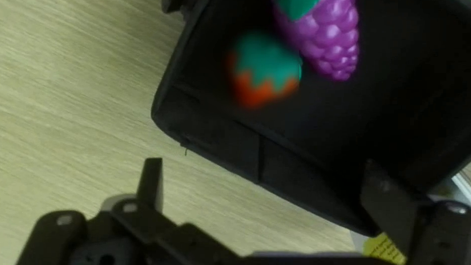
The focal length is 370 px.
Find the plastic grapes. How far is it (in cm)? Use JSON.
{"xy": [330, 32], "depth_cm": 19.1}
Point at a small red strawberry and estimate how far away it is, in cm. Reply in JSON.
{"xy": [261, 72], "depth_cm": 21.1}
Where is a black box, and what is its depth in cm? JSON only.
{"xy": [423, 60], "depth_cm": 23.5}
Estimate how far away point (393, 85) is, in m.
0.25
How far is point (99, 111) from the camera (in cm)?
30.5
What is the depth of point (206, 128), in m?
0.23
